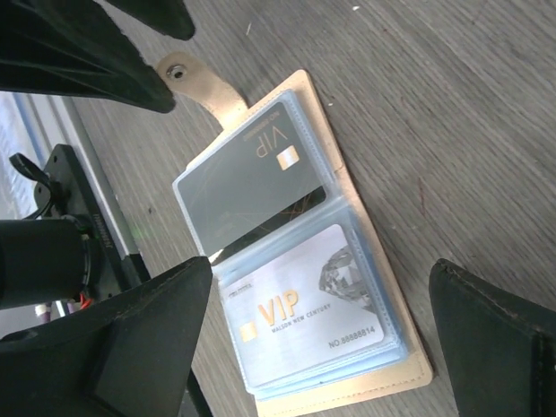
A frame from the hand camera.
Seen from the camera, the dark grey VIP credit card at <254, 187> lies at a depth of one hundred ninety-nine millimetres.
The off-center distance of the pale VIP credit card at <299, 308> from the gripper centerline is nine millimetres to the left.
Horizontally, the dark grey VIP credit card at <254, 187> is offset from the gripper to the left.
